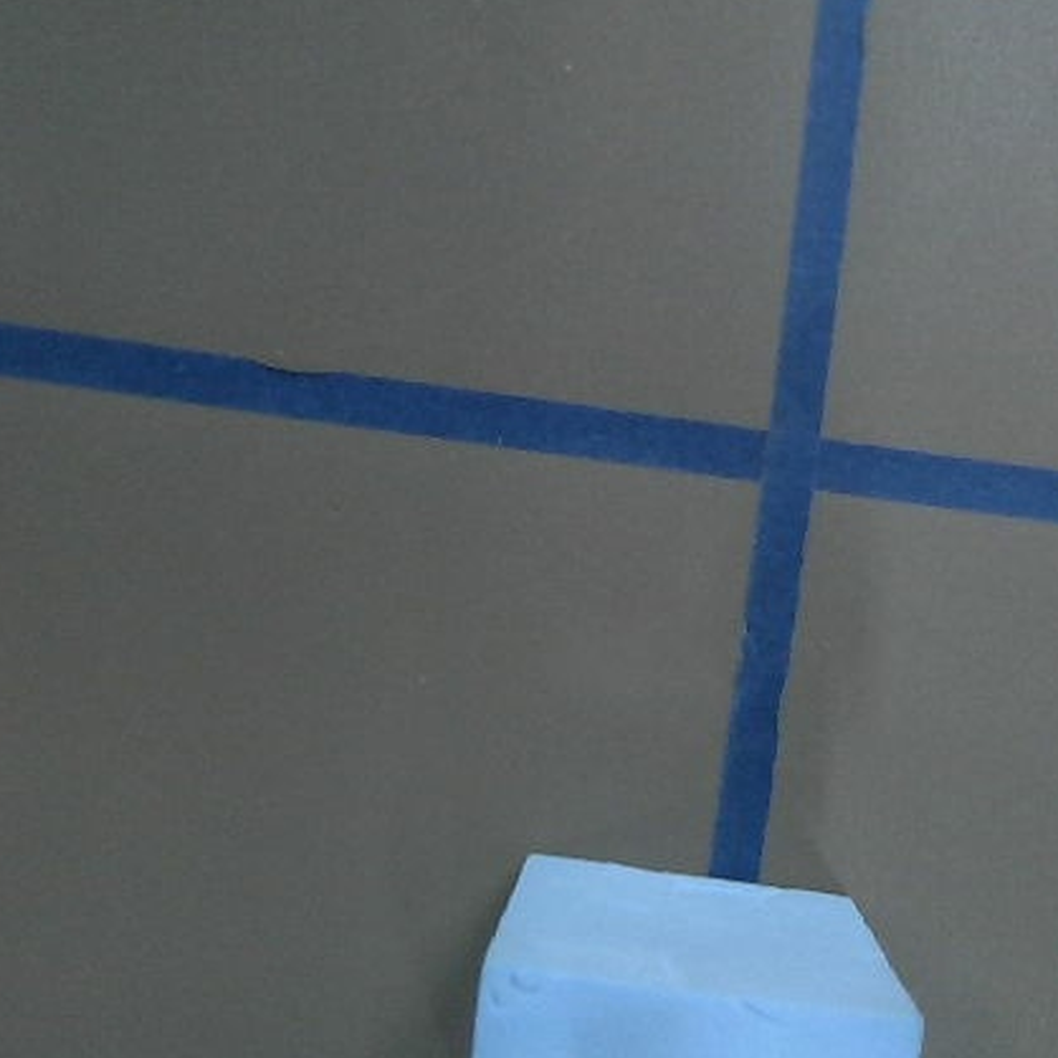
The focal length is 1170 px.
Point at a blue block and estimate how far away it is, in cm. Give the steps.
Location: (679, 1026)
Endpoints: (478, 1015), (920, 1045)
Apparent span = sqrt((920 - 478)^2 + (1045 - 1015)^2) = 443 px
Physical span ≈ 6.0 cm
Depth = focal length * physical span / apparent span = 1170 * 6.0 / 443 = 15.8 cm
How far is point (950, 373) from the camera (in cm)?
22.0
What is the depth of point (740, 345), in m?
0.220
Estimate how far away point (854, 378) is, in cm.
22.0
